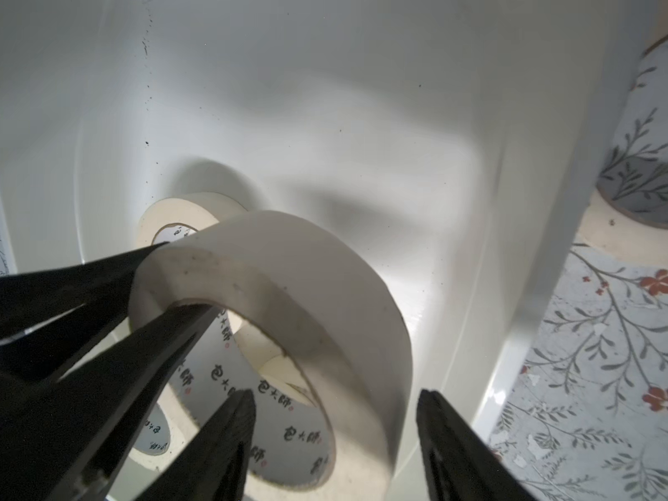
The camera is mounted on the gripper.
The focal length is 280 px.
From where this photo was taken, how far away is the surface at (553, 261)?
3.8 inches

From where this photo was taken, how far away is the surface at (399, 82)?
6.8 inches

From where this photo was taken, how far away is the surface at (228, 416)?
3.2 inches

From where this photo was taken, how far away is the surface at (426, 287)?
8.1 inches

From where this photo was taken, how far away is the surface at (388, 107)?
7.0 inches

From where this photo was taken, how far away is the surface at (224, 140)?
8.8 inches

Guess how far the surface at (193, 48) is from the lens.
8.2 inches

